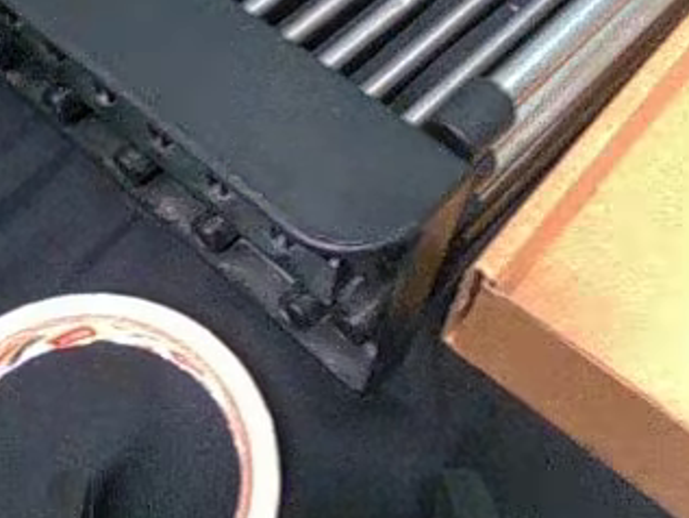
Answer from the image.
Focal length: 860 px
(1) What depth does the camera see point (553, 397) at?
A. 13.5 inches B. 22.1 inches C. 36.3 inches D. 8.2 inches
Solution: D. 8.2 inches
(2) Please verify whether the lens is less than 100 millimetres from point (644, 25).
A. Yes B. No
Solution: B. No
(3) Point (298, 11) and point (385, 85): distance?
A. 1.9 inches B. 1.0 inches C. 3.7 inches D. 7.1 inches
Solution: A. 1.9 inches
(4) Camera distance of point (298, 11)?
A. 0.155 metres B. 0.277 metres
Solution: B. 0.277 metres
